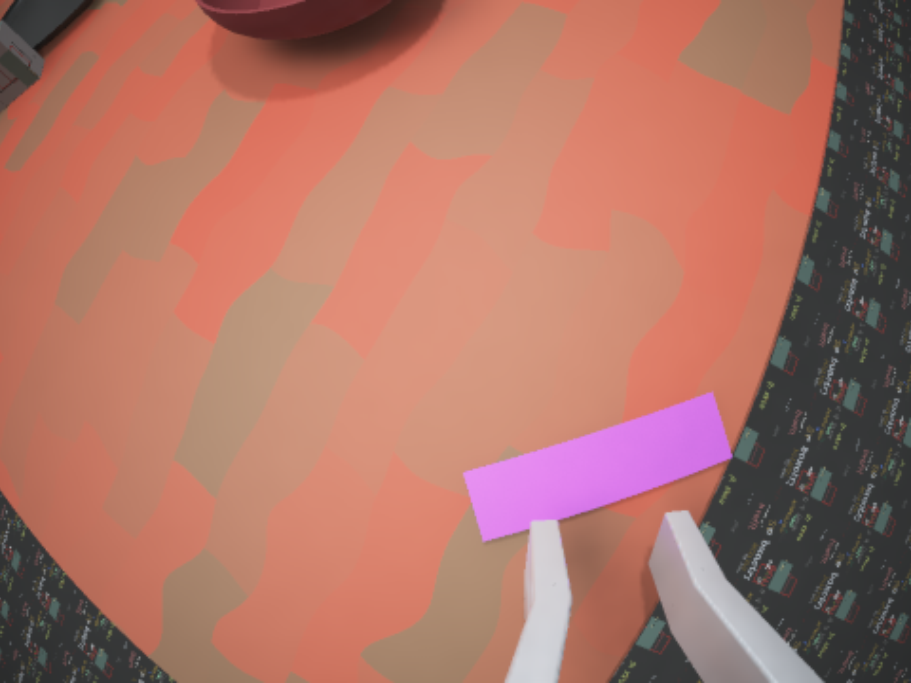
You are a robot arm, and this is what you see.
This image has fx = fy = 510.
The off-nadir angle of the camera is 14 deg.
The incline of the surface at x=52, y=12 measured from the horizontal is 1 deg.
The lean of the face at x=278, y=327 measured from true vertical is 90 deg.
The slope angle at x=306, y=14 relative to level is 83 deg.
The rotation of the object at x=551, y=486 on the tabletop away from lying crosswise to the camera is 16 deg.
